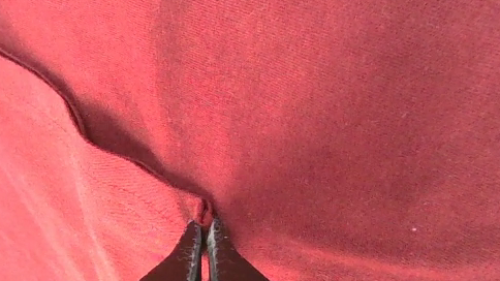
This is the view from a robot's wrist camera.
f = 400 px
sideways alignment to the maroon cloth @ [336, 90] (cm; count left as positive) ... -4
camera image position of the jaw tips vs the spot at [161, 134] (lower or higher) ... lower
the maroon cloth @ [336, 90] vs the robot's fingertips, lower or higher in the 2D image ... higher
